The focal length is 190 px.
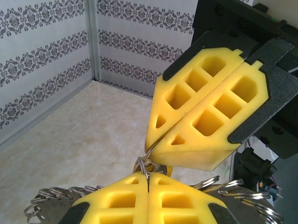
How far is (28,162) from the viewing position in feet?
1.94

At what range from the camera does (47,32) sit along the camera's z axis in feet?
2.25

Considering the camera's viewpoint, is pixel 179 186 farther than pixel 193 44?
No

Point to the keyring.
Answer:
[147,165]

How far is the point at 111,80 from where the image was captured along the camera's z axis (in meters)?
1.03

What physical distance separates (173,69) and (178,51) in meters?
0.74

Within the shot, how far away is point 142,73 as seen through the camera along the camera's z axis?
3.041ft

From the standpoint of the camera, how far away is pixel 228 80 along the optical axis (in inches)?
3.53

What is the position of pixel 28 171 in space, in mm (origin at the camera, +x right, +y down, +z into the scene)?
(-363, 178, 566)

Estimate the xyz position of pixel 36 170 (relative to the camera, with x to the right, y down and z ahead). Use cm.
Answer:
(-34.0, 17.7, 57.0)

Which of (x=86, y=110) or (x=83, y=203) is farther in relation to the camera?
(x=86, y=110)

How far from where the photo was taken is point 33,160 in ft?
1.95

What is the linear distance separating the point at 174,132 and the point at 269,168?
53.5 cm

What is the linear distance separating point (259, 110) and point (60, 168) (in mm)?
622

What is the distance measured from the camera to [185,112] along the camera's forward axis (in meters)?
0.09

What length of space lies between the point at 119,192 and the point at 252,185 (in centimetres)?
62.0

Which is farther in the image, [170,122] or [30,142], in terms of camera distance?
[30,142]

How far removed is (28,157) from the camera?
0.60 metres
